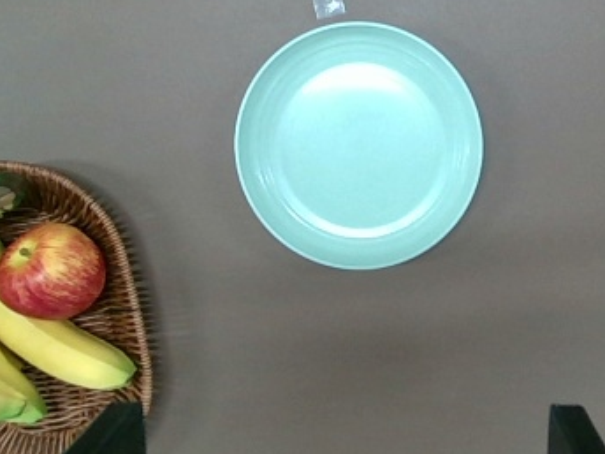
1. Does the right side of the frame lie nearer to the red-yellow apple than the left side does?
No
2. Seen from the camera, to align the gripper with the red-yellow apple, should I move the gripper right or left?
Left
